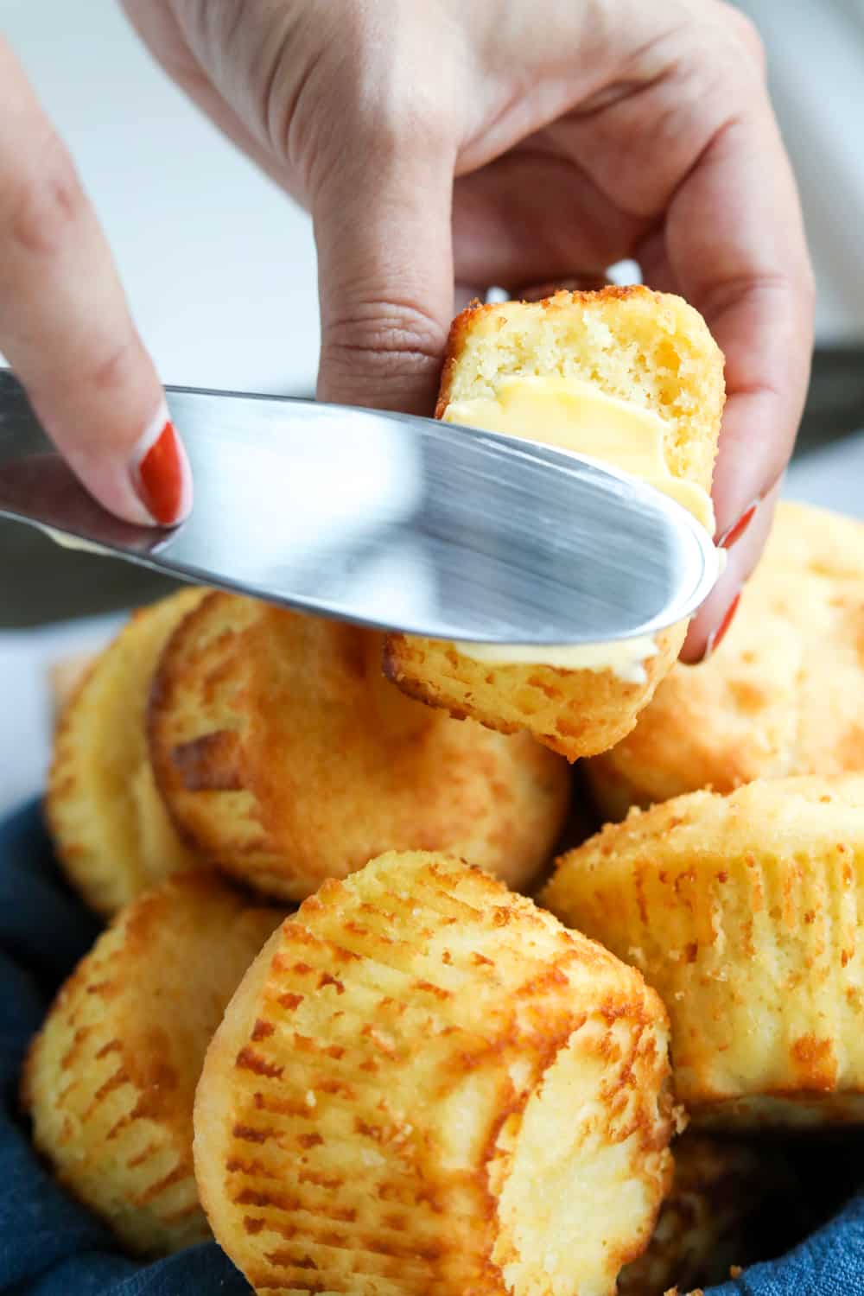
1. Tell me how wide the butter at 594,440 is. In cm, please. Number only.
4.0
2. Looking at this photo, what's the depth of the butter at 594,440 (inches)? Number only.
10.7
